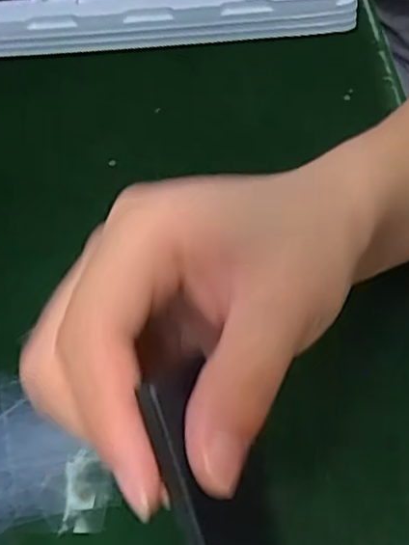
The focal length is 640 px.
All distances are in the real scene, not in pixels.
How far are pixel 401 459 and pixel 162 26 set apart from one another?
34.4 centimetres

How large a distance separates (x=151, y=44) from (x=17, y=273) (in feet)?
0.691

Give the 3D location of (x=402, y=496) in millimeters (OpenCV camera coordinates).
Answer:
(79, 89, 242)

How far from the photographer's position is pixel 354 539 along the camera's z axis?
0.235 metres

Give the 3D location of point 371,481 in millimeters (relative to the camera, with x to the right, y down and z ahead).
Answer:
(68, 85, 248)

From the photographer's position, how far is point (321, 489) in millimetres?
249

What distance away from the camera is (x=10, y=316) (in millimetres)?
336

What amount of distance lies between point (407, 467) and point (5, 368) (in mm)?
193

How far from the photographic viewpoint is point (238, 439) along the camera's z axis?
0.480ft

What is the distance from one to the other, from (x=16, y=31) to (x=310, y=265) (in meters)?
0.389

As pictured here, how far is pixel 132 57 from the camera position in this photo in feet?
1.558

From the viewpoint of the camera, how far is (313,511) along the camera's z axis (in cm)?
24.4

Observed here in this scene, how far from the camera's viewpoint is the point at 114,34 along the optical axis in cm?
46.9

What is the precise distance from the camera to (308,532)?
23.9cm

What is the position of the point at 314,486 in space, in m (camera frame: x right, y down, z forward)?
(0.045, 0.087, 0.250)

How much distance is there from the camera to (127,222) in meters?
0.165

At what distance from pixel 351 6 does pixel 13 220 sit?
0.267 metres

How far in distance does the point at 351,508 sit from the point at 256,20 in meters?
0.343
